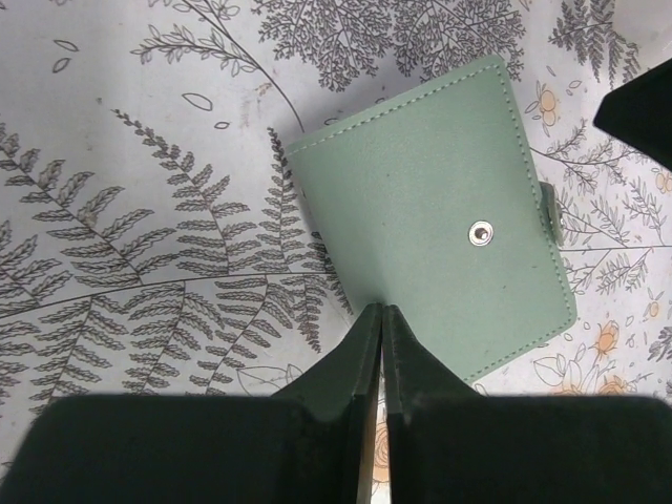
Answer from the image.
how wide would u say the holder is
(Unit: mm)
79
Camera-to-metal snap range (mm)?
158
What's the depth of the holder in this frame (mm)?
151
